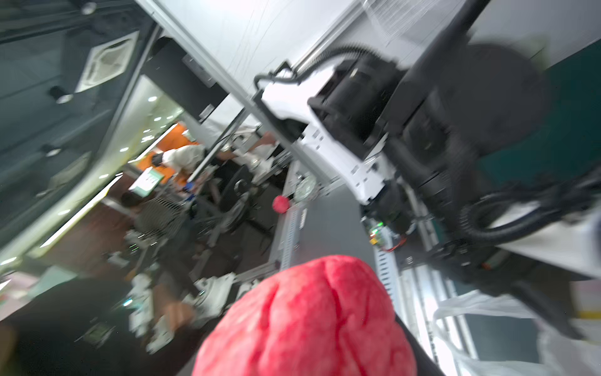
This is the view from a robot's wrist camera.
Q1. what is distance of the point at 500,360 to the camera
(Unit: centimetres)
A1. approximately 30.1 cm

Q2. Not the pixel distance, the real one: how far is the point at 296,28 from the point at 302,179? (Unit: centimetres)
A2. approximately 53.0 cm

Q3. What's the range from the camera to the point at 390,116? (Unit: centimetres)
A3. approximately 18.1 cm

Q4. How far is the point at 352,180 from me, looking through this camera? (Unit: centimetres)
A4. approximately 43.0 cm

